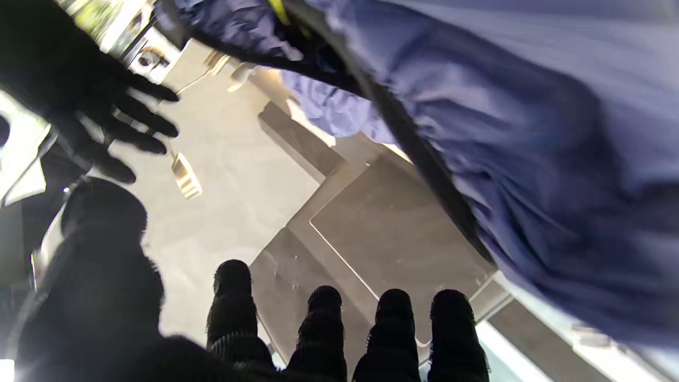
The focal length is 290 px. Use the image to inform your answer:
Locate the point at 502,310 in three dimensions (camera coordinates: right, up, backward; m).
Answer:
(0.260, -0.168, -0.428)

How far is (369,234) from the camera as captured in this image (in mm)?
556

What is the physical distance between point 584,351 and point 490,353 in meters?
0.115

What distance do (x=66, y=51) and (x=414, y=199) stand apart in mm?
507

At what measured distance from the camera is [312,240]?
2.022ft

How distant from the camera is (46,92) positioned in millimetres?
238

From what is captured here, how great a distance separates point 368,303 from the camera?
500 mm

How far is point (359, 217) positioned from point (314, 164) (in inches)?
8.18

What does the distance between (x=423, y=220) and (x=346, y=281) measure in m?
0.180

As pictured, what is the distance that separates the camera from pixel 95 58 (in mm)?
259

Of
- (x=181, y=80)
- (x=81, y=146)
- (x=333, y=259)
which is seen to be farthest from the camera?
(x=181, y=80)

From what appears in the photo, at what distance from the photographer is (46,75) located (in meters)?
0.237

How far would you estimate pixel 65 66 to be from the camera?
0.245m

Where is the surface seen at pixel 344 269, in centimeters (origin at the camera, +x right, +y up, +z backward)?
(3.1, -13.8, -55.3)

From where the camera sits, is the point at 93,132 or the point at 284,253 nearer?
the point at 93,132

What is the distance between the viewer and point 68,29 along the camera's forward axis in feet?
0.795

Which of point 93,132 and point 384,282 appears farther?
point 384,282

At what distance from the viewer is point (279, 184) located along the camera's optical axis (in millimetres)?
739

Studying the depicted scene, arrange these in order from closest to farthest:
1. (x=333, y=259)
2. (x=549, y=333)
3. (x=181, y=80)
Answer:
(x=549, y=333), (x=333, y=259), (x=181, y=80)

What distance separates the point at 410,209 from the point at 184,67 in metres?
0.776

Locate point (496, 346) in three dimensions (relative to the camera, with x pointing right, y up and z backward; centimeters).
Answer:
(24.4, -21.5, -41.6)

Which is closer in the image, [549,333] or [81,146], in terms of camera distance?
[81,146]

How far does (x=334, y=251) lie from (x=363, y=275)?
81mm
